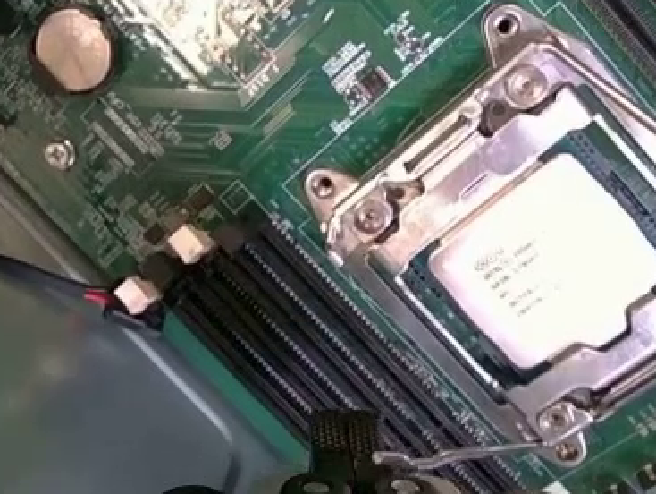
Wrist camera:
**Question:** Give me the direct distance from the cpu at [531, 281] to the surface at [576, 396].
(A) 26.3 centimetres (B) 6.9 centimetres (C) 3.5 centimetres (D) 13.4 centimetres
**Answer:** (C)

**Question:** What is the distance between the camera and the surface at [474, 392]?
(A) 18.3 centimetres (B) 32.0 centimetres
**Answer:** (A)

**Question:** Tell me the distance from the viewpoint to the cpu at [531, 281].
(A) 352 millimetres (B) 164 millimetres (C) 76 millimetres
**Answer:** (B)

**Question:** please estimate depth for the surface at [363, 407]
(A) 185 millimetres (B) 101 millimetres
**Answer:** (A)

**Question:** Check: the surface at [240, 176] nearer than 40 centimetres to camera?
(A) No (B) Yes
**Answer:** (B)

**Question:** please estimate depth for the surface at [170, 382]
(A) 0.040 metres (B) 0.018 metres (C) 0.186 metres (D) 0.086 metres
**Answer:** (C)

